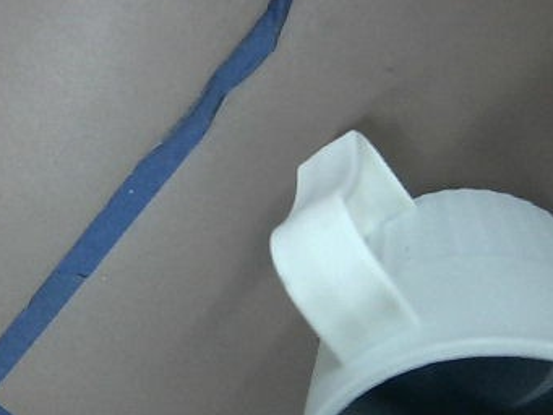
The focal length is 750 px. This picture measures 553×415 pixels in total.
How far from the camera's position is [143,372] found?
25.8 centimetres

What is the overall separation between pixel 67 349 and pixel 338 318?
14.0 cm

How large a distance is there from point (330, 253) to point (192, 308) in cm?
10.9

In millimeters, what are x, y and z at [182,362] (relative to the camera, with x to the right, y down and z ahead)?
(-32, 53, 255)

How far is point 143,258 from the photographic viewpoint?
24.3 centimetres

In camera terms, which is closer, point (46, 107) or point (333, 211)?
point (333, 211)

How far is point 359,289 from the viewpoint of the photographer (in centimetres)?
14.8

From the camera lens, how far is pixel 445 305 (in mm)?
149

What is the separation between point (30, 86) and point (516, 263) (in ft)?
0.49

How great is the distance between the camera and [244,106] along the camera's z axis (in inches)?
8.76

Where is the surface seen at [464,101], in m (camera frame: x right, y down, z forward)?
(0.053, -0.030, 0.217)

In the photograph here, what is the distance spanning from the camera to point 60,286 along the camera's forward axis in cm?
24.8

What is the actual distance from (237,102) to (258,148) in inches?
0.60

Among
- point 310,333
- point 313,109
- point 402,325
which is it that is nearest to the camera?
point 402,325

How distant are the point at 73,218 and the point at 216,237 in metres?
0.05

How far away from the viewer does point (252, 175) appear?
0.754ft

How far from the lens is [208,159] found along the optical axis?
22.9cm

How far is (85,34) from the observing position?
219 mm

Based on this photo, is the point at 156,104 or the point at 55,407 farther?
the point at 55,407

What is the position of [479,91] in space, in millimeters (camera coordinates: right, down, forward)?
(57, -33, 216)

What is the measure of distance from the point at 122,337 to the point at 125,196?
0.169 feet

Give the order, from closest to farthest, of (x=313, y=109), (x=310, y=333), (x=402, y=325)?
(x=402, y=325)
(x=313, y=109)
(x=310, y=333)

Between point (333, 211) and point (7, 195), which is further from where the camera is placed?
point (7, 195)
